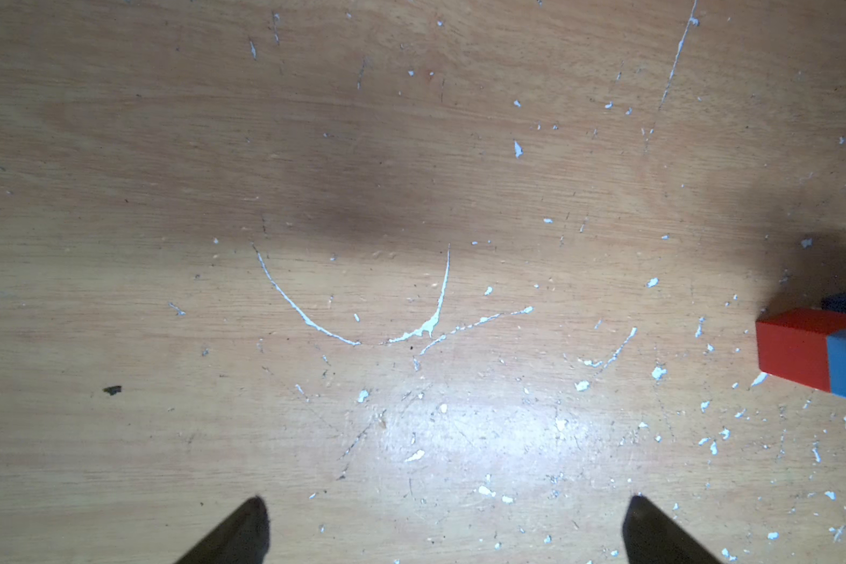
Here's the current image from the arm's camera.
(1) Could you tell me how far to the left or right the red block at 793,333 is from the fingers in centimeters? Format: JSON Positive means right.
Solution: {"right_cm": 21.4}
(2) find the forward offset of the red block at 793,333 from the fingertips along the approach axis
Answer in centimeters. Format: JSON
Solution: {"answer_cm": 12.2}
